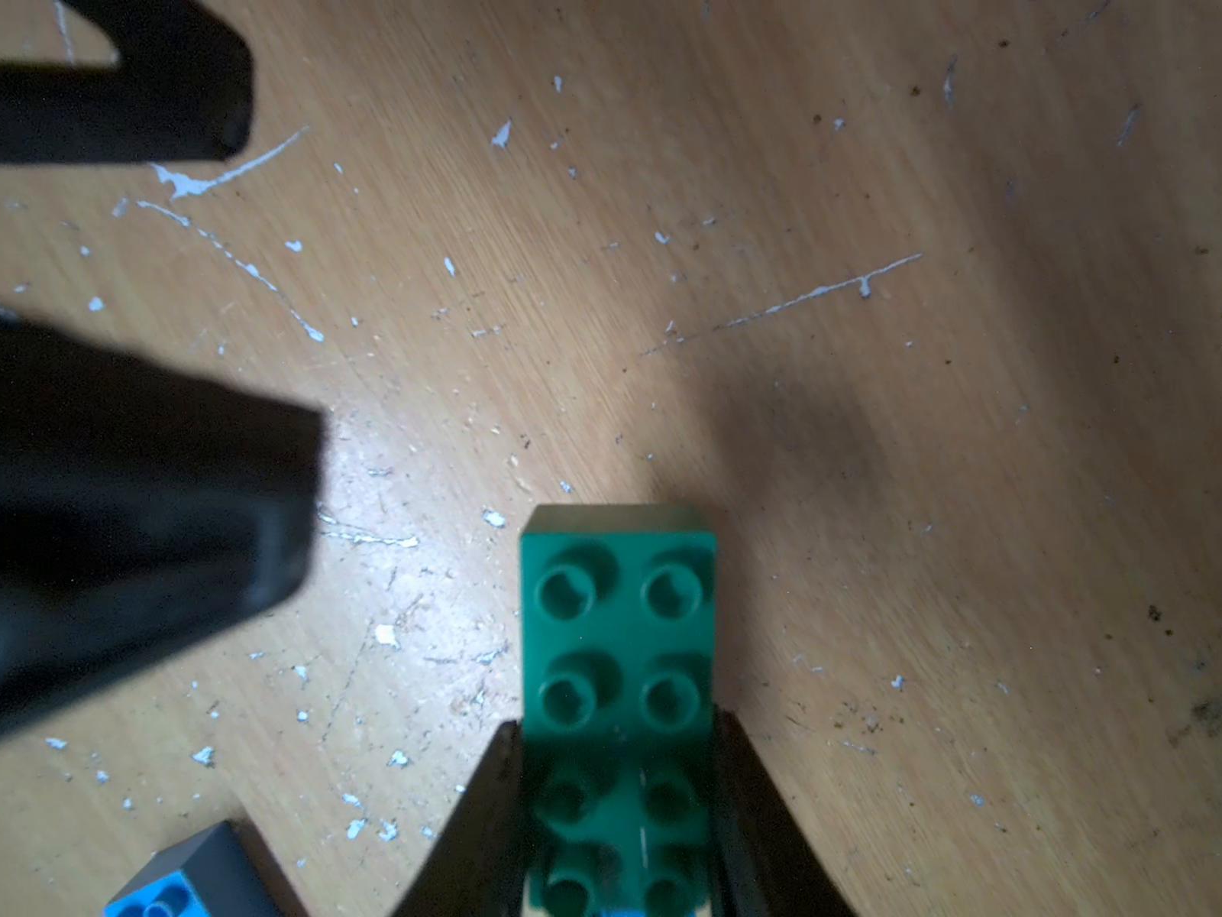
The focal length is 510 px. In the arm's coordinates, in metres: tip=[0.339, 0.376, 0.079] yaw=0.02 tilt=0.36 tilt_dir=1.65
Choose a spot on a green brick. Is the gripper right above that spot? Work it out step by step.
Green brick: at (618, 578)
Where the gripper would land: (598, 749)
Offset right in the image ≈ 0.003 m
Offset up in the image ≈ 0.034 m
Image right, in the arm's axes = (cos(yaw), sin(yaw)) = (cos(0.02), sin(0.02)) = (1.000, 0.020)
Image up, in the arm's axes = (-sin(yaw), cos(yaw)) = (-0.020, 1.000)
Move = offset right × image right + offset up × image up = 0.003 × (1.000, 0.020) + 0.034 × (-0.020, 1.000) = (0.002, 0.034) m
Target = tip + move = (0.339, 0.376) + (0.002, 0.034) = (0.341, 0.410) m
Distance to move = √(0.002² + 0.034²) = 0.034 m
Lined up (within 0.02 m)? 0.034 ≥ 0.02, so no
